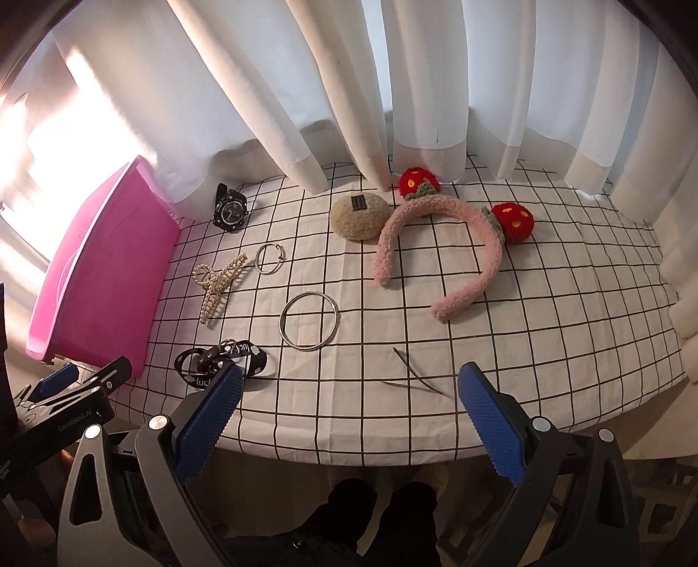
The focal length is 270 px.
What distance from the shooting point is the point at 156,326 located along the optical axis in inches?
13.99

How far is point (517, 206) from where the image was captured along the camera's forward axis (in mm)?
281

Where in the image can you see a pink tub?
(105, 279)

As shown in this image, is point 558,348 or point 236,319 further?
point 236,319

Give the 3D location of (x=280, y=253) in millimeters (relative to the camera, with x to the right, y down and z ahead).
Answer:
(-98, -60, 361)

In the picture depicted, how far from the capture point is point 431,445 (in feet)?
0.729

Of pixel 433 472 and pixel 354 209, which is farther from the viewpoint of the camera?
pixel 433 472

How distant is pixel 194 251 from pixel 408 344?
0.383 metres

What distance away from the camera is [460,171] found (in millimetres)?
345

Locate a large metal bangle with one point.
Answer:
[309, 321]

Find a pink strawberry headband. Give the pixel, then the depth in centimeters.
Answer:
(494,257), 26.6 centimeters

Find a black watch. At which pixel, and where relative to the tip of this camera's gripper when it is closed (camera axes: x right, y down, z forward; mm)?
[231, 212], offset (-191, -171, 256)

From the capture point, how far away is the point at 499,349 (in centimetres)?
24.8

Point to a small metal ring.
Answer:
(269,258)

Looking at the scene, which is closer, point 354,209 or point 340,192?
point 354,209

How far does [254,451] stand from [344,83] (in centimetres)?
41.7

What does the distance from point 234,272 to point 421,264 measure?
0.252 m

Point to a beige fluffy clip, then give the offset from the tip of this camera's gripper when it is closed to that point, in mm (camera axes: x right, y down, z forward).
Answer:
(359, 216), offset (9, -132, 184)

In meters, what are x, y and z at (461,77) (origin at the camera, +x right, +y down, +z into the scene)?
(0.129, -0.256, 0.216)

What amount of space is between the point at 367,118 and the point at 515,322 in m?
0.290

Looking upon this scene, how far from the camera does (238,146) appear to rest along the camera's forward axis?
1.281 feet

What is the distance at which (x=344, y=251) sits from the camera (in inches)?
13.30

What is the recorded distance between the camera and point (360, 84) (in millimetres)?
236
